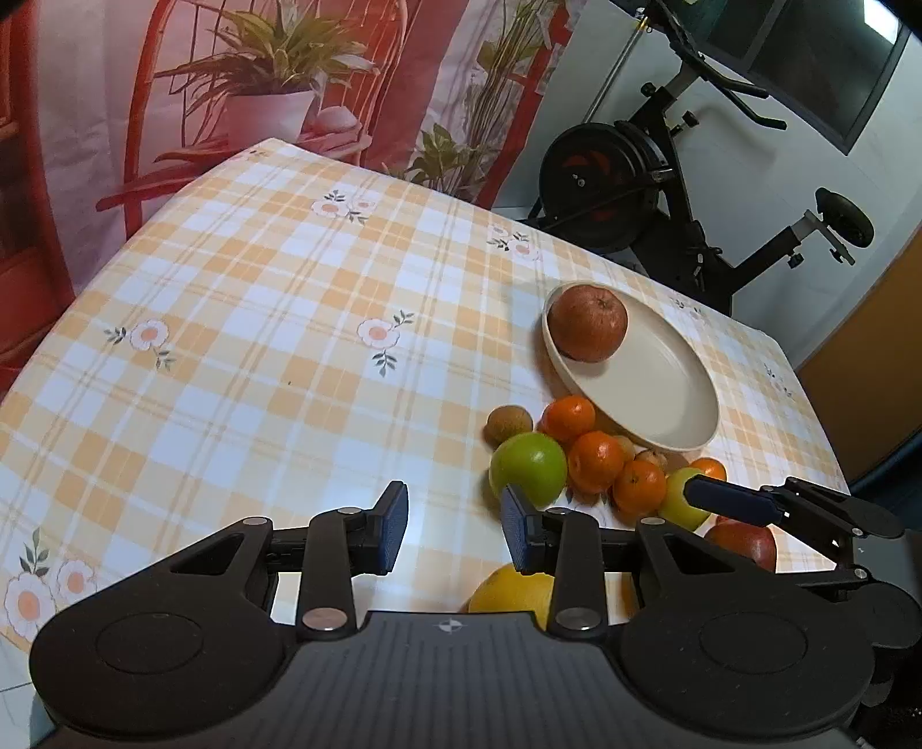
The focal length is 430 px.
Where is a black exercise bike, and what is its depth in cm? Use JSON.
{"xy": [603, 178], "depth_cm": 124.8}
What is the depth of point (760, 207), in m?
1.088
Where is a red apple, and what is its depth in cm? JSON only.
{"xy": [754, 542], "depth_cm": 23.2}
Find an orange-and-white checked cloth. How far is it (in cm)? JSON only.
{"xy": [315, 331], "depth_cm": 29.1}
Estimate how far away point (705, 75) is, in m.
0.754
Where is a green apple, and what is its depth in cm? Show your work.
Pixel: (533, 461)
Endpoints: (491, 459), (565, 476)
Span in pixels = sqrt((565 - 491)^2 + (476 - 459)^2) = 76 px
True span ≈ 4.4 cm
Depth = focal length * true span / span in pixels = 430 * 4.4 / 76 = 24.9 cm
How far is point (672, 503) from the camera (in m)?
0.263
